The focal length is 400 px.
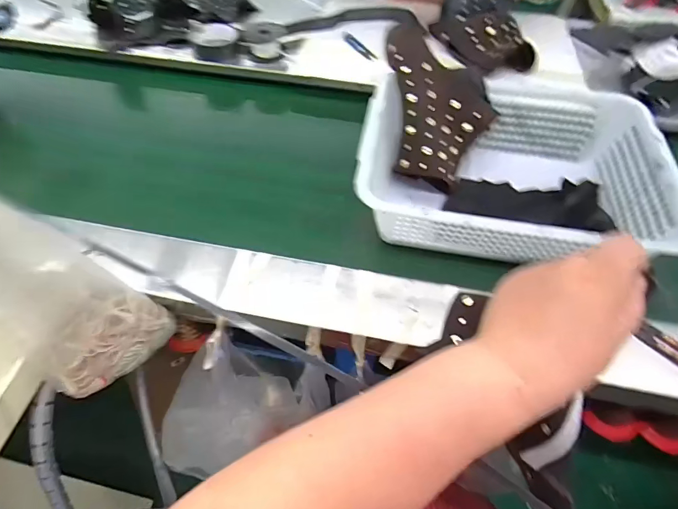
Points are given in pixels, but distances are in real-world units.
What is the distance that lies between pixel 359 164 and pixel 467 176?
0.717 feet

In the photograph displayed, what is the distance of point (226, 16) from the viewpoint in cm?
89.2

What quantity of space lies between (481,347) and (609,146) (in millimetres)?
518

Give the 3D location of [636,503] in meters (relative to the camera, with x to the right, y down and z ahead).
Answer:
(0.706, 0.589, 0.949)

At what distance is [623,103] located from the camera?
57.8 centimetres

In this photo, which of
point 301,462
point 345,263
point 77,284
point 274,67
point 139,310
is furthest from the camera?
point 274,67

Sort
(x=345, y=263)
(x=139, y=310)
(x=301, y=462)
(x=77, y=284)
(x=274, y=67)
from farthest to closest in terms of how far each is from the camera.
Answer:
(x=274, y=67)
(x=345, y=263)
(x=139, y=310)
(x=77, y=284)
(x=301, y=462)

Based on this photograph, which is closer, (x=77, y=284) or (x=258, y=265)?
(x=77, y=284)

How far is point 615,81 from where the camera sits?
791mm

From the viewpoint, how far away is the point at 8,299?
1.186 feet

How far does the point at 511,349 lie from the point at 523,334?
0.037 feet

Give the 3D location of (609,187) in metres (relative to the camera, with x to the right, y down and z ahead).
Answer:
(0.392, -0.097, 0.579)

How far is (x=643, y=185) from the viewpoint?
526 mm

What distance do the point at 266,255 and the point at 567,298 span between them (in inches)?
14.28

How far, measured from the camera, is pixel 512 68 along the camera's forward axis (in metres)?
0.73

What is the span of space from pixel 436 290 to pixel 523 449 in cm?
22.3

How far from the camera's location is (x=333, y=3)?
0.94m

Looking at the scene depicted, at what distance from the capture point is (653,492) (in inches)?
35.99

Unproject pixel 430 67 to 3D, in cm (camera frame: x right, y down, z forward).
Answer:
(13.8, -28.1, 60.1)

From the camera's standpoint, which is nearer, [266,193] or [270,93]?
[266,193]

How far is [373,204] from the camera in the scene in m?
0.48

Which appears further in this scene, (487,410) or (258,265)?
(258,265)

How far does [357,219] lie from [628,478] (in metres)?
0.96
